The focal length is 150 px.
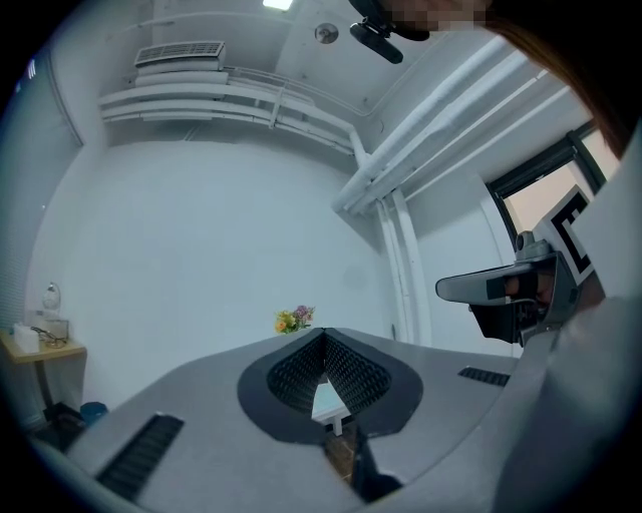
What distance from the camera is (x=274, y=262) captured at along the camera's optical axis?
1.058 m

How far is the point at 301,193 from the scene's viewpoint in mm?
1360

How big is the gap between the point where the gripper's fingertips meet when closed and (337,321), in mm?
1122

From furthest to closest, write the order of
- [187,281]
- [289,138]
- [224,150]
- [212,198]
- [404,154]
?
[289,138] → [224,150] → [212,198] → [404,154] → [187,281]

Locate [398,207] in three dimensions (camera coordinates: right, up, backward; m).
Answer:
(0.625, 0.390, -1.129)

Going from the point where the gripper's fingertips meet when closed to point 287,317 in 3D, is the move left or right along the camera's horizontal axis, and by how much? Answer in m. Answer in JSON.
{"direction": "left", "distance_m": 0.190}

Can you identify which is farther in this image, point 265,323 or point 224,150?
point 224,150

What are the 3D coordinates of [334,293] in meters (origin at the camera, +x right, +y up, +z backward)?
(0.099, -0.303, -1.191)

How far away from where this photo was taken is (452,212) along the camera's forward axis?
3.183ft

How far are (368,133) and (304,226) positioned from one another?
4.565 ft

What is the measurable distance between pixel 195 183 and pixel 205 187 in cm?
10.3

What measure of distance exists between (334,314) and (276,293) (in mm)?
477

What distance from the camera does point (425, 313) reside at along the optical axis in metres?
0.869

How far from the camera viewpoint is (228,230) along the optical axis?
3.192 feet

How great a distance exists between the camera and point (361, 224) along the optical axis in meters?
1.592

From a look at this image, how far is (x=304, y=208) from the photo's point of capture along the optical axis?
131.9cm

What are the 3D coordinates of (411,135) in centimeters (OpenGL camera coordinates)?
(55.5, 74.4, -71.0)

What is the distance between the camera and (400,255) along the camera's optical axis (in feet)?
3.659

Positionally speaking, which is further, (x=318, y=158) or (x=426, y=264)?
(x=318, y=158)

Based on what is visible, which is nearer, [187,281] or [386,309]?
[187,281]

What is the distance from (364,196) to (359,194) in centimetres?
5.1

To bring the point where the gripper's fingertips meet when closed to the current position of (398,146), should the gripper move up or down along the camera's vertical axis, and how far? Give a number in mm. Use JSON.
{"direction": "up", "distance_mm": 761}

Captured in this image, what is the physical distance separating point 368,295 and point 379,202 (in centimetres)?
86.5

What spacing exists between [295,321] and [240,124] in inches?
83.98

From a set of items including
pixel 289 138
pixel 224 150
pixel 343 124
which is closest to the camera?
pixel 224 150

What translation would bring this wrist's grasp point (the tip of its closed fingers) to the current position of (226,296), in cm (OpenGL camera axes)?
(-61.4, -20.4, -73.8)

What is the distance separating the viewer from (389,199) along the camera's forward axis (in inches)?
50.03
